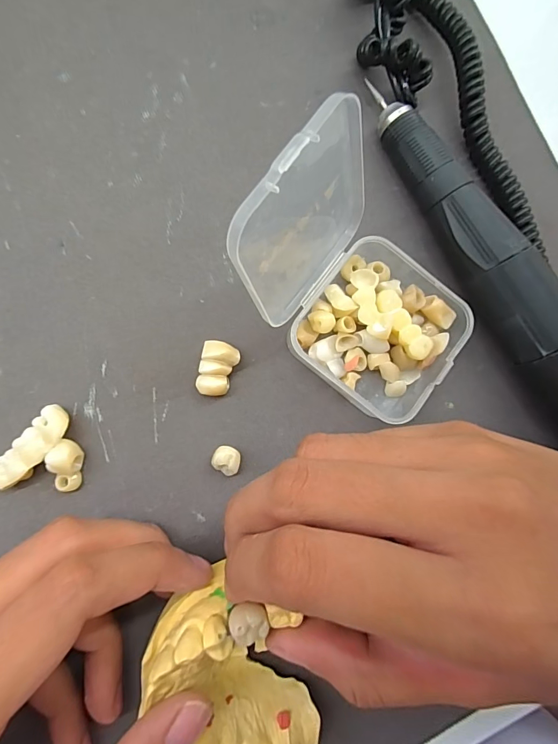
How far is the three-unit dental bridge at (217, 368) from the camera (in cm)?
15.1
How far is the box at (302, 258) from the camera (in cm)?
13.0
